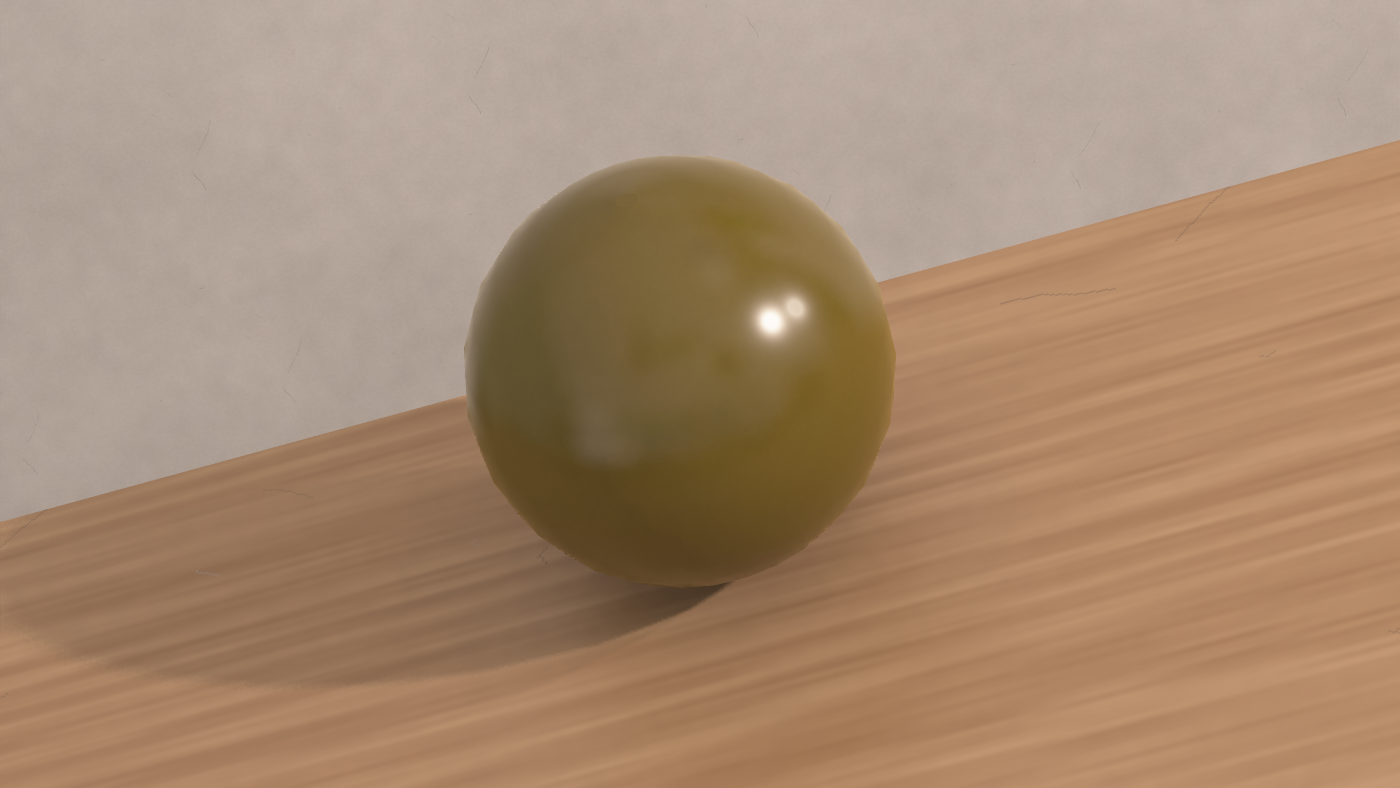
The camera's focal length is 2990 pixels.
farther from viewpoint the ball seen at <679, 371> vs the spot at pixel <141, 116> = spot at pixel <141, 116>
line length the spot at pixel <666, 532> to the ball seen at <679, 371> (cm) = 2
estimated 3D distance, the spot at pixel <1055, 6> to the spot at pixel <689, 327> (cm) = 38
